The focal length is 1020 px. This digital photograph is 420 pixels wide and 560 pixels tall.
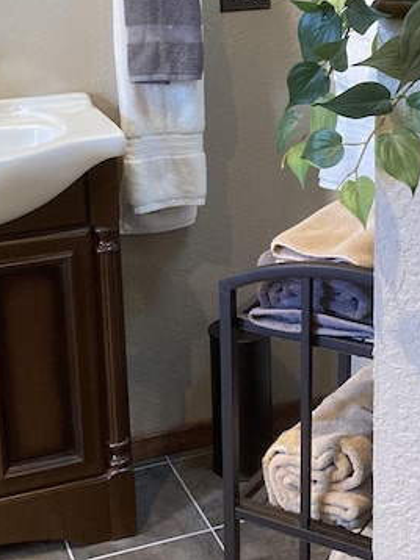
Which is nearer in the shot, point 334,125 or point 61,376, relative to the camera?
point 334,125

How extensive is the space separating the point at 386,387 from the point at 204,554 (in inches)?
40.5

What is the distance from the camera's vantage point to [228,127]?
7.71 ft

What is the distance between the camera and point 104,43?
2165 millimetres

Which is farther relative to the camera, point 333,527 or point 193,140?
point 193,140

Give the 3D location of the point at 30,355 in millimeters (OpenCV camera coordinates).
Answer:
(-350, 145, 2030)

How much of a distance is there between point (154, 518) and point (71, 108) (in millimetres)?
911

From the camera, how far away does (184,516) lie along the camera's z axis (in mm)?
2303

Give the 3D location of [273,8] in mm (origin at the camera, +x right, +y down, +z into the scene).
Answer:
(146, -623, 2291)

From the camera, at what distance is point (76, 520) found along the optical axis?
2.17 meters

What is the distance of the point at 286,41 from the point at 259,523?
47.4 inches

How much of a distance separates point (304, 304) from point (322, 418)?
23 centimetres

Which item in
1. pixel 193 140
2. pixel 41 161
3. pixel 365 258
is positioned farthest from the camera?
pixel 193 140

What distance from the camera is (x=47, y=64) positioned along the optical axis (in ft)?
7.03

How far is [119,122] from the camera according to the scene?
2.21 meters

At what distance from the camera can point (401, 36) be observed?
978 mm

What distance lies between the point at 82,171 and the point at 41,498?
704mm

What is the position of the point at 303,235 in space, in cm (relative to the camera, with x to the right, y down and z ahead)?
(13, -6, 146)

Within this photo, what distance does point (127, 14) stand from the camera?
2.03 meters

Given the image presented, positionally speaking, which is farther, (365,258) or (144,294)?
(144,294)

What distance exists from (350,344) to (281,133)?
37 centimetres

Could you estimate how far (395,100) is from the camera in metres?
1.05

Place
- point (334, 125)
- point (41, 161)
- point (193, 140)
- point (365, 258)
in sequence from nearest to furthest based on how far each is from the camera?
point (334, 125)
point (365, 258)
point (41, 161)
point (193, 140)
